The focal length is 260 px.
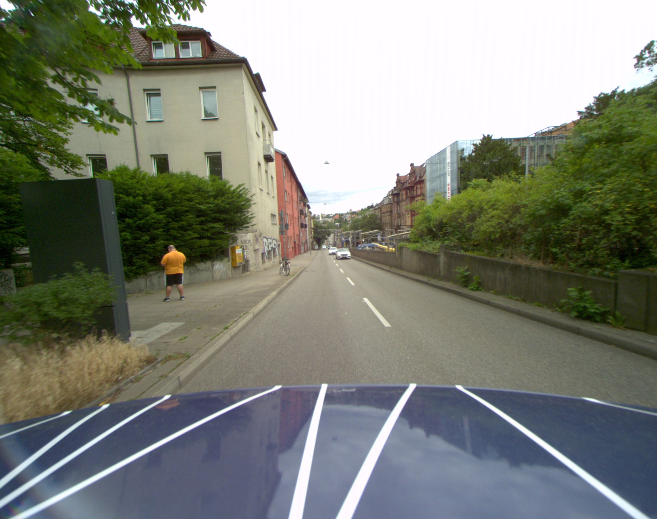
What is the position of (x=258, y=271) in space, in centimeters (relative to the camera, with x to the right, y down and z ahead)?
(-446, 75, 1639)

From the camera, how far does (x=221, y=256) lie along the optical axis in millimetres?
12362

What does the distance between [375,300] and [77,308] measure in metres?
7.07

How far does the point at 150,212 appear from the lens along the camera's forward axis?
27.2 feet

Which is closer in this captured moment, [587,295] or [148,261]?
[587,295]

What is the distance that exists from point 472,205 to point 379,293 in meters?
4.51

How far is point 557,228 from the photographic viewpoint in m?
5.63

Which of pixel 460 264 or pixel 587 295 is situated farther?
pixel 460 264

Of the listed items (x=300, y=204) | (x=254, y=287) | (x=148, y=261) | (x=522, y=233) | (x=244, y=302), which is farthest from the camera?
(x=300, y=204)

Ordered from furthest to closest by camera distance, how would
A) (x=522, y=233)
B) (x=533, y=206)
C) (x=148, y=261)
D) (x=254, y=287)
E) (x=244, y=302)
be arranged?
(x=254, y=287), (x=148, y=261), (x=244, y=302), (x=522, y=233), (x=533, y=206)

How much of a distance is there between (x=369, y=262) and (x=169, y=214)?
18625 millimetres

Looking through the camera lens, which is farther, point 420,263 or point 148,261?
point 420,263

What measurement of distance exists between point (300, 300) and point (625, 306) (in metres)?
7.25

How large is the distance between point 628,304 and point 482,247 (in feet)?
18.3

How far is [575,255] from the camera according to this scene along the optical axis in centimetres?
522

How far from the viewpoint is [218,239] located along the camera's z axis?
11515mm

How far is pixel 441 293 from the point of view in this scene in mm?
9245

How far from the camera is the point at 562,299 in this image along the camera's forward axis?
515 centimetres

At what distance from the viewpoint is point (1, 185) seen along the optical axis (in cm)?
629

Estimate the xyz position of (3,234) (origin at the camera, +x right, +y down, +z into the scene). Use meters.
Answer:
(-8.01, -0.61, 6.29)

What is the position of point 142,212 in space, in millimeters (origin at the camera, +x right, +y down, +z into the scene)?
(-6013, -1501, 8311)

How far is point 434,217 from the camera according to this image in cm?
1274

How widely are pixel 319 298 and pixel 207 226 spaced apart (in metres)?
5.56
